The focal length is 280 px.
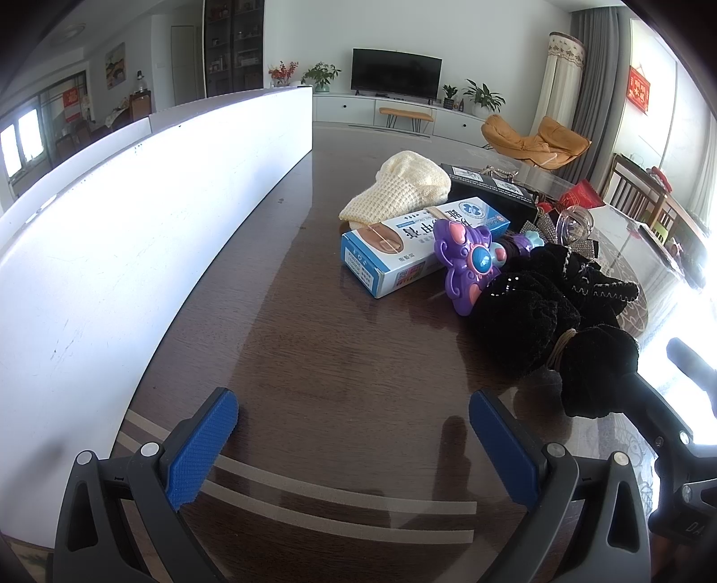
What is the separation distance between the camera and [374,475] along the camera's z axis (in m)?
0.10

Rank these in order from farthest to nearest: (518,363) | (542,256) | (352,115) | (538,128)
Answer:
(352,115) > (538,128) > (542,256) > (518,363)

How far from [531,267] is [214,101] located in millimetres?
456

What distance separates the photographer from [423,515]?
89 millimetres

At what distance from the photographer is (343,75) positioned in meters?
2.11

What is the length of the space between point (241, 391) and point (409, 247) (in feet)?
0.40

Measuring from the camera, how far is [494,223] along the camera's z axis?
0.19m

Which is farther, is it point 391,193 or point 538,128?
point 538,128

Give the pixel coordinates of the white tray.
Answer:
[112,251]

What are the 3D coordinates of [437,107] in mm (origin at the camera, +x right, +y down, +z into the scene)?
(839, -1995, 2074)

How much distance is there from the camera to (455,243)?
146mm

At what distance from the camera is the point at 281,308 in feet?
0.52

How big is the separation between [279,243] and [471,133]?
9.581 feet

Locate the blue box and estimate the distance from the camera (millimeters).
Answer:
(403, 242), 163 millimeters

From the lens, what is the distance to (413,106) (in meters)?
2.12

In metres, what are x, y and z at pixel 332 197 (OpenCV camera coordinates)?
(-0.019, -0.110, 0.251)

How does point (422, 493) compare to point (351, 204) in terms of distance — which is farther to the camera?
point (351, 204)

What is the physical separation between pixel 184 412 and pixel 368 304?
0.12 metres

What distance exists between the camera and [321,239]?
7.99 inches
